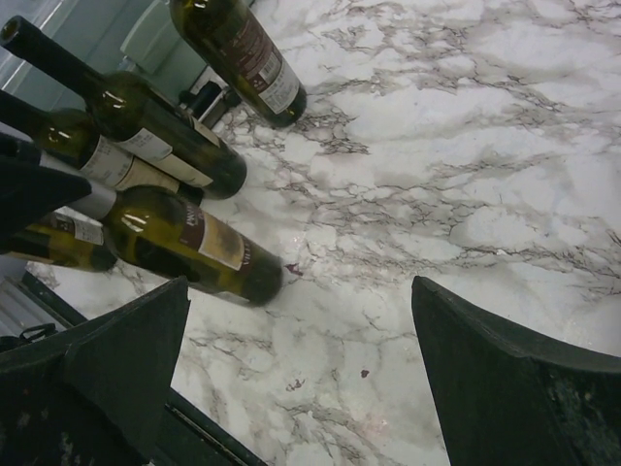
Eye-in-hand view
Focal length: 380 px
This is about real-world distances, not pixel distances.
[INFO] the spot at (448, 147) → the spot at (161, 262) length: 32.8 cm
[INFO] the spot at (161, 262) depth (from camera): 31.3 cm
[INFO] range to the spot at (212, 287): 36.5 cm
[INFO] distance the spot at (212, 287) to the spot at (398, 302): 19.5 cm
